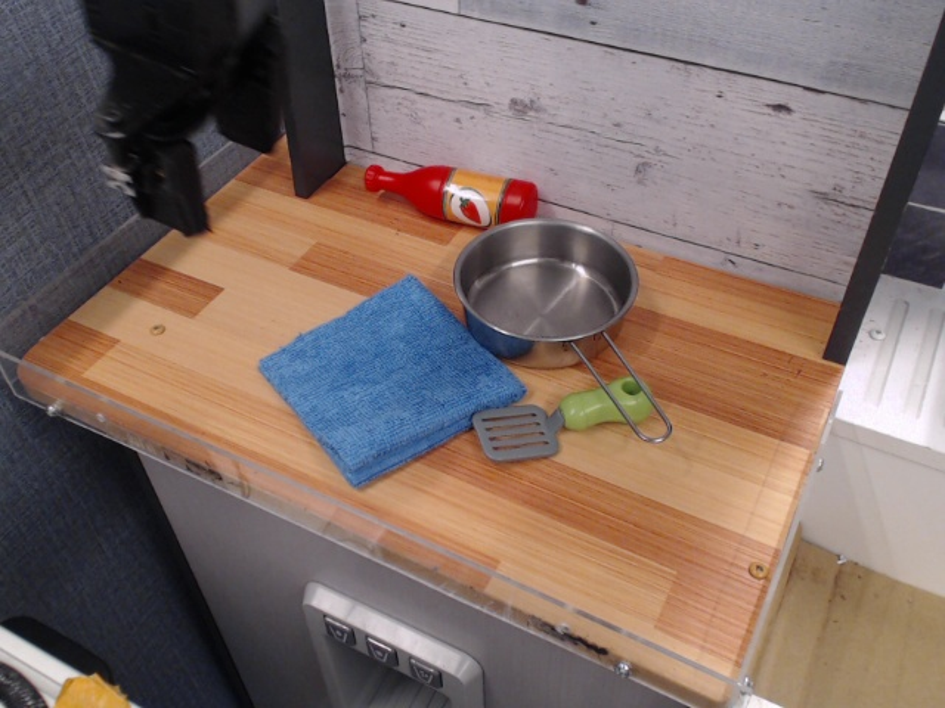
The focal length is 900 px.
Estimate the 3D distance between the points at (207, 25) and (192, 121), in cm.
4.1
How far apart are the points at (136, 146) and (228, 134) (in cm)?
8.2
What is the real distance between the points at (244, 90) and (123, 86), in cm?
7.1
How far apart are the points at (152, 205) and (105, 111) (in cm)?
5.7
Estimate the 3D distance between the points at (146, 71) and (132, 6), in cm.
2.2
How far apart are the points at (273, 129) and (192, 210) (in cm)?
6.1
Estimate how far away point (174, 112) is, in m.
0.328
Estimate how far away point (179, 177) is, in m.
0.320
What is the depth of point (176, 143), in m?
0.315
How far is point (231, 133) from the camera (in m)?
0.388
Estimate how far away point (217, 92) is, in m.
0.340
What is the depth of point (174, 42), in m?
0.303
